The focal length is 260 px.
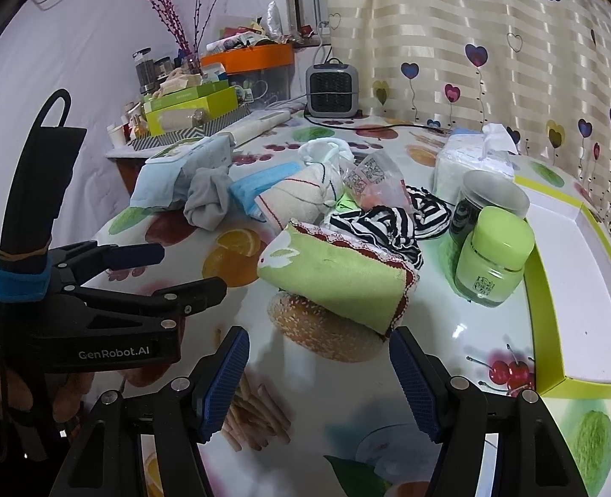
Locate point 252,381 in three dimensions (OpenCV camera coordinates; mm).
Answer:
(-34, 83, 147)

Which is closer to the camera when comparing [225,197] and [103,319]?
[103,319]

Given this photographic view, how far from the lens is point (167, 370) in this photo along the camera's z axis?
15.4 cm

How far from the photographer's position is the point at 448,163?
23.7cm

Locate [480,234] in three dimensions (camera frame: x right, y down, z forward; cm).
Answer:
(11.6, -1.1, 14.6)

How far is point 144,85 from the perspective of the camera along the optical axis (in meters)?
0.767

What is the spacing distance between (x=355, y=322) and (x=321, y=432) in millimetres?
79

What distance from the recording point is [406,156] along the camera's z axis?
1.217ft

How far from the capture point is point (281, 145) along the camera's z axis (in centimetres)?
44.0

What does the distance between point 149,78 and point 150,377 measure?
45.85 inches

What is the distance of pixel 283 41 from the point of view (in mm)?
638

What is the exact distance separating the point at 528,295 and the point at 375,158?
0.175 m

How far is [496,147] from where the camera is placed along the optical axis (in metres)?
0.202

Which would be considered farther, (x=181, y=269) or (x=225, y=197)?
(x=225, y=197)

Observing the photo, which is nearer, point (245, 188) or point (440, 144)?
point (245, 188)

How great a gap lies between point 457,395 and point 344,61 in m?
0.743

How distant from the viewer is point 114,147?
0.803 meters

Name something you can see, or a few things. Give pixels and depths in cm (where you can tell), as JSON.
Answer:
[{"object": "dark jar", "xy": [484, 200], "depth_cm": 17.1}, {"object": "tissue pack", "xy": [467, 157], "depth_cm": 22.3}, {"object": "rolled green towel", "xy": [340, 276], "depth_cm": 16.4}, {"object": "yellow-green tray", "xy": [548, 320]}, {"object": "black-and-white striped cloth", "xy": [387, 225], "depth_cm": 19.0}, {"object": "green jar", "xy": [493, 255], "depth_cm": 14.0}]
